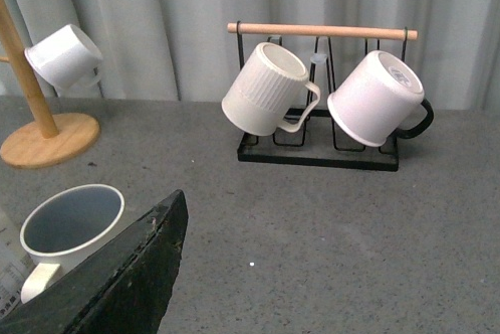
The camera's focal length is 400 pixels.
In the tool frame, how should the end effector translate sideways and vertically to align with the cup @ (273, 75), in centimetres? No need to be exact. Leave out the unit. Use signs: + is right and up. (-5, -13)
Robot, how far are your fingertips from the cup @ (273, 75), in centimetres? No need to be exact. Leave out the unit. 39
